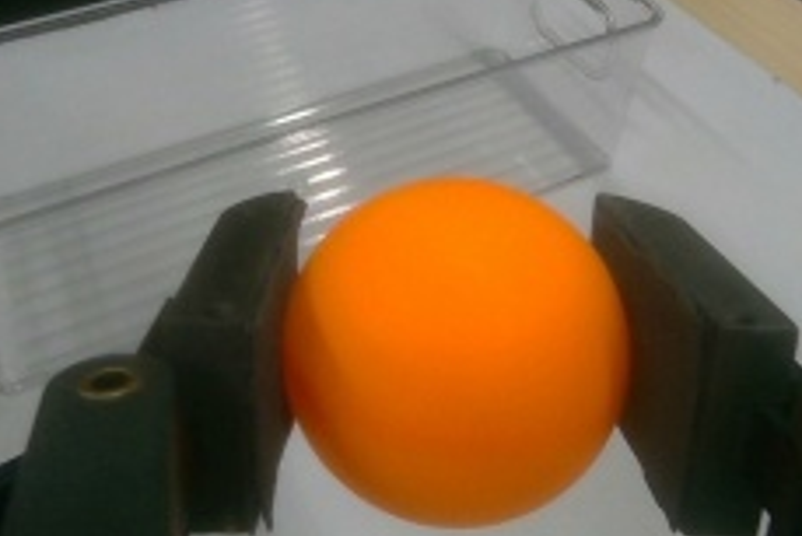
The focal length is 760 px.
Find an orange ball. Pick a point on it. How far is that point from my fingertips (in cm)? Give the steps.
Where the fingertips would meet: pixel (433, 243), depth ≈ 11.2 cm
Orange ball: pixel (453, 331), depth ≈ 7.1 cm
Ahead = object depth - fingertip depth = 7.1 - 11.2 = -4.1 cm
Right of the fingertips ≈ -0.1 cm
Down from the fingertips ≈ 0.6 cm
Straight-line distance = √(ahead² + right² + down²) = √((-4.1)² + (-0.1)² + 0.6²) = 4.1 cm
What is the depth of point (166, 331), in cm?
6.9
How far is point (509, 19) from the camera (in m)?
0.36
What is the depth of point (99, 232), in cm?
22.4
